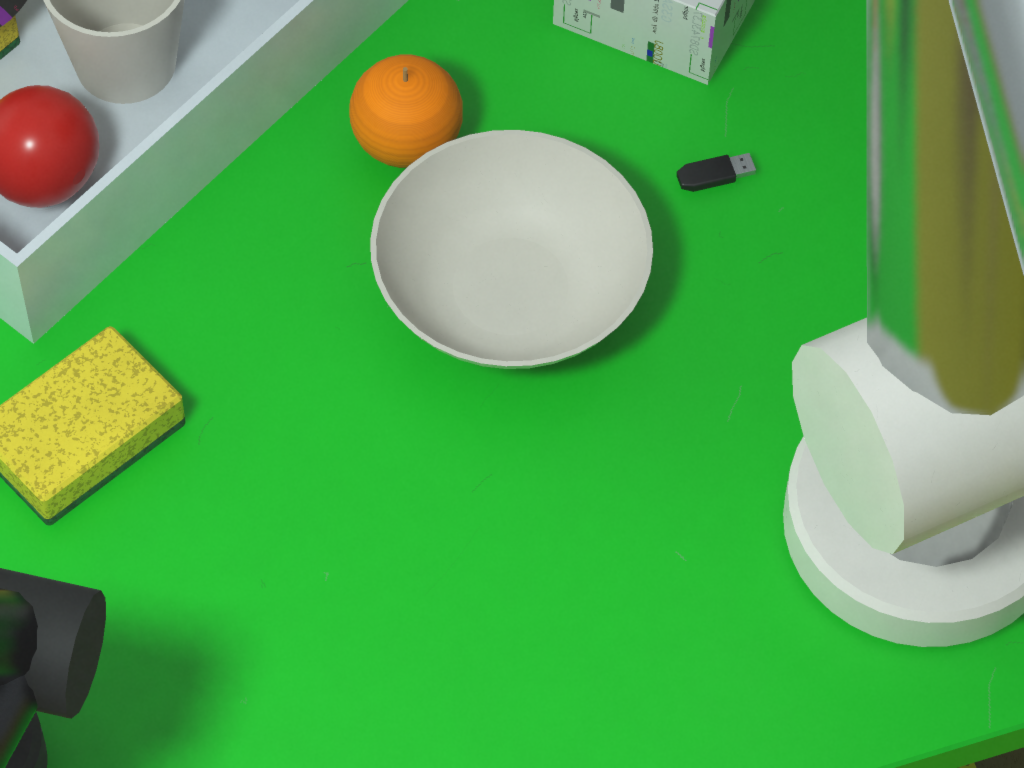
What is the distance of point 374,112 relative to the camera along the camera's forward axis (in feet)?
5.611

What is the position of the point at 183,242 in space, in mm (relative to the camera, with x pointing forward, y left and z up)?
(1724, 178, 77)

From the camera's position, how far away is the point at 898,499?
1.481 meters

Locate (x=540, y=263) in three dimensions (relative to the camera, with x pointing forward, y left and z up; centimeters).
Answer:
(171.6, -1.5, 6.5)

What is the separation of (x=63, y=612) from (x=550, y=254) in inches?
16.97

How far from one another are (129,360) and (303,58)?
210 millimetres

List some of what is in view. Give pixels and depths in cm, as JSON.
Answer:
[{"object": "USB stick", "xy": [715, 172], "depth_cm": 174.5}, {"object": "bowl", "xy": [511, 248], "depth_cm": 172.1}]

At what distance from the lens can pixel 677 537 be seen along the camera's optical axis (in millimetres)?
1636

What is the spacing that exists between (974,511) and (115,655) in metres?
0.434

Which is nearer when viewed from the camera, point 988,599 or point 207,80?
point 988,599

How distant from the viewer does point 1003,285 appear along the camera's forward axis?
1.420 meters

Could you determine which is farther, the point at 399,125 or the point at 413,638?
the point at 399,125

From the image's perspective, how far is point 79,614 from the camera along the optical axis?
1387 mm

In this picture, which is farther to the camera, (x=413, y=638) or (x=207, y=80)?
(x=207, y=80)

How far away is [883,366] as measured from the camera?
1.482m

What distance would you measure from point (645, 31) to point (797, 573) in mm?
333

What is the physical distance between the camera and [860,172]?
1755 mm

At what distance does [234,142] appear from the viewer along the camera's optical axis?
1740 mm
